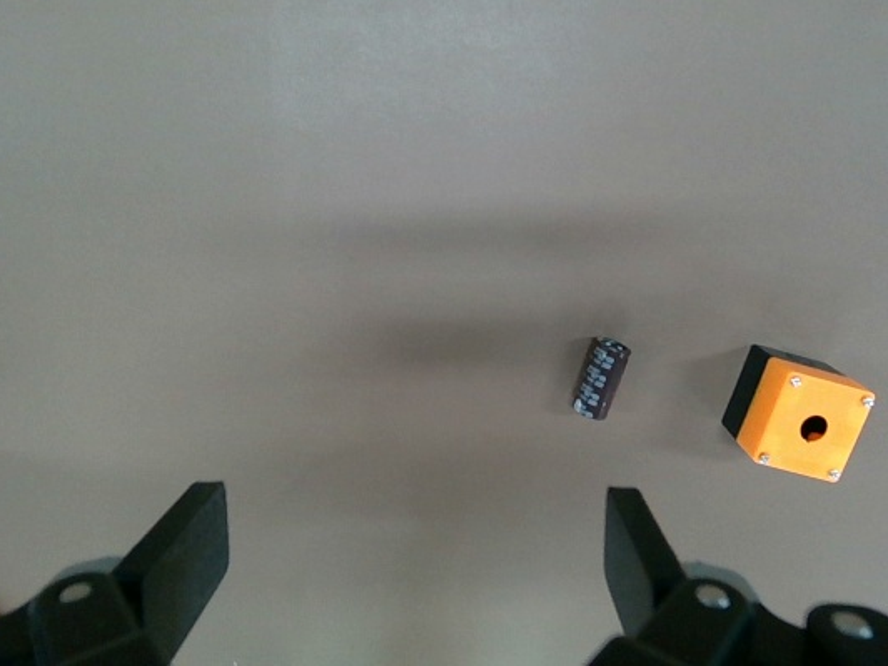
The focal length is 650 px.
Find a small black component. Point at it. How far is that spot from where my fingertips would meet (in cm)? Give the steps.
Where the fingertips would meet: at (422, 503), depth: about 16.4 cm
Small black component: at (603, 378), depth: about 51.8 cm
Ahead = object depth - fingertip depth = 51.8 - 16.4 = 35.4 cm
Right of the fingertips: about 12.2 cm
Down from the fingertips: about 2.9 cm
Total distance = sqrt(ahead^2 + right^2 + down^2) = sqrt(35.4^2 + 12.2^2 + 2.9^2) = 37.6 cm
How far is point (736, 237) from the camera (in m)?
0.519
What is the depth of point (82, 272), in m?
0.515
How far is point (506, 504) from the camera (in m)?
0.571
